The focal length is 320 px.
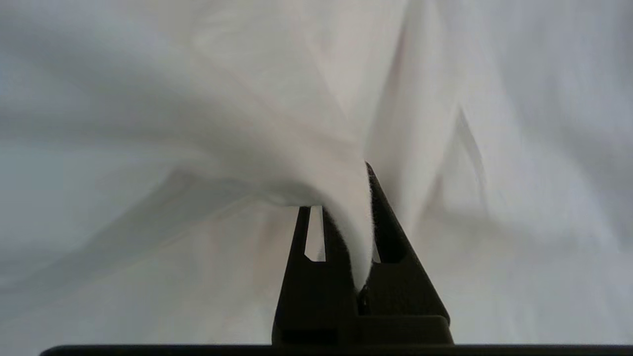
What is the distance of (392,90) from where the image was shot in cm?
15.7
